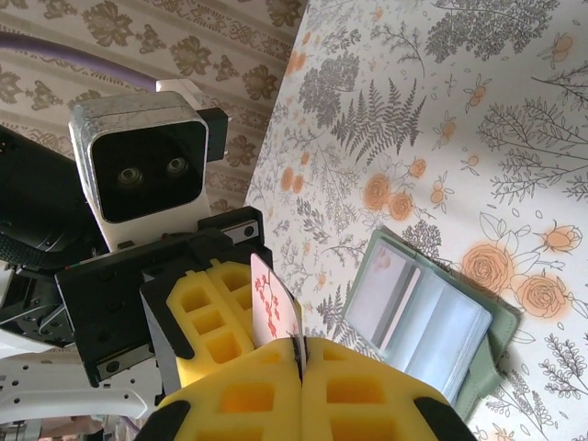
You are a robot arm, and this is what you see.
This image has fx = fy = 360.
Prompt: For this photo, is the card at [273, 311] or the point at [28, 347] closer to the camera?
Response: the card at [273, 311]

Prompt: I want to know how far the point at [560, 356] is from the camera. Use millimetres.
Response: about 216 millimetres

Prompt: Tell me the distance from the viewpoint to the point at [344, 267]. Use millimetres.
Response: about 411 millimetres

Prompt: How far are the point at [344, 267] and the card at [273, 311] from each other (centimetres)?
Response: about 31.2 centimetres

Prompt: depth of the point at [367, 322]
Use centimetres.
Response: about 34.8 centimetres

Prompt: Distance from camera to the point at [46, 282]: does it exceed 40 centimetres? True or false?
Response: false

